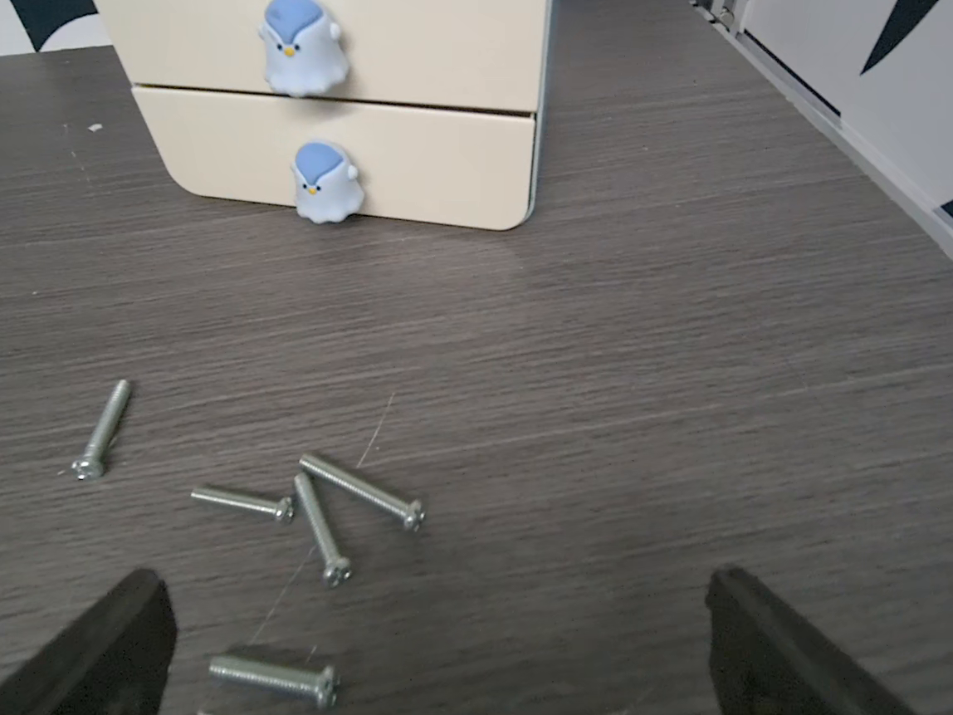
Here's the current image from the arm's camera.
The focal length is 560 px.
Gripper frame: the bright metal screw near x=248, y=672's up/down offset from the tool axis?
6cm down
How much left-right adjustment before the fingers are lined up with the bright metal screw near x=248, y=672?
5cm left
how far forward must the claw go to be level with the bright metal screw near x=248, y=672
2cm
